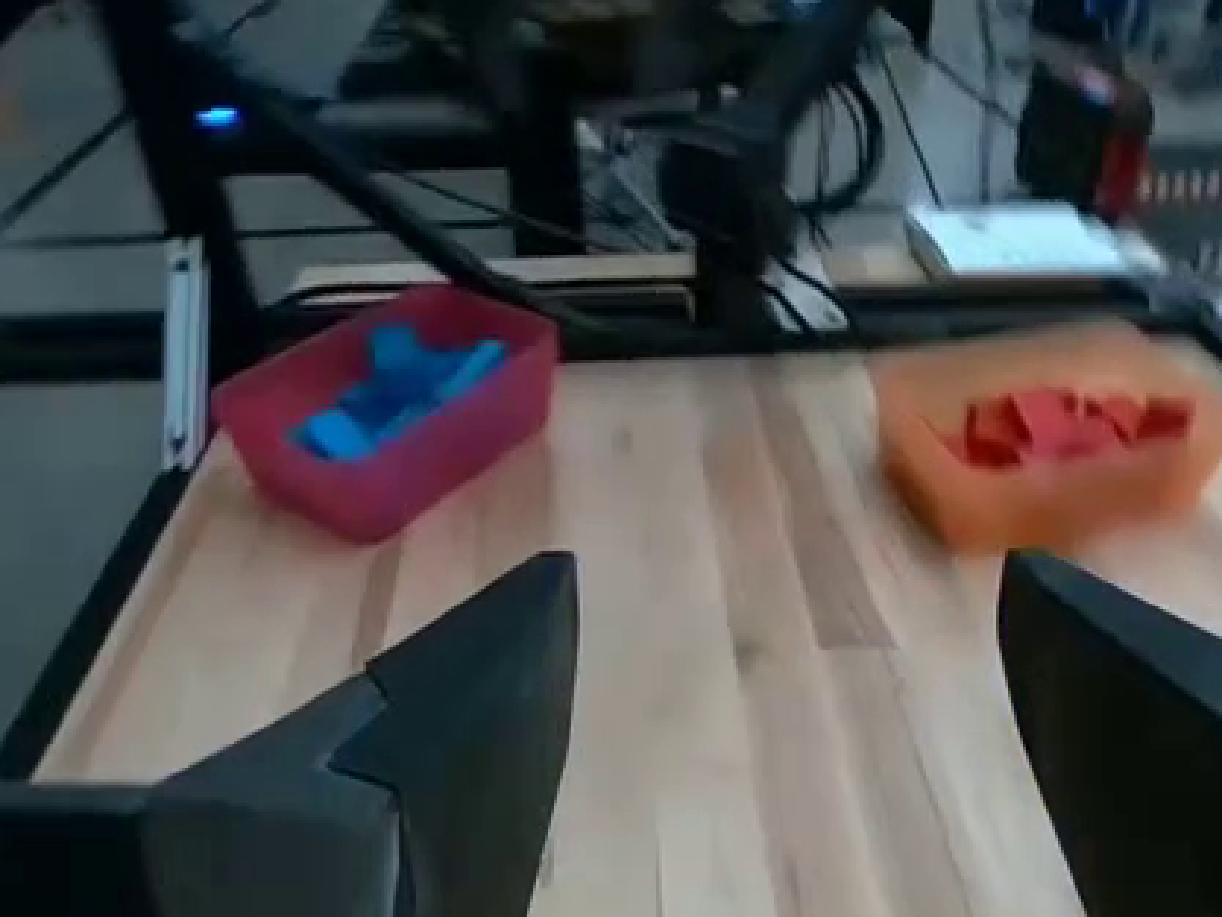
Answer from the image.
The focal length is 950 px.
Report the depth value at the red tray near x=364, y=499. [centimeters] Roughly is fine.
I'd estimate 52 cm.

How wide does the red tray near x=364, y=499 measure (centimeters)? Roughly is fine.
It measures about 20 cm.

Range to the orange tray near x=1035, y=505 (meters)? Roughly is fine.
Looks like 0.52 m.

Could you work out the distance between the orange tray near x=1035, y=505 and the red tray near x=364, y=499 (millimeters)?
Best guess: 371 mm.

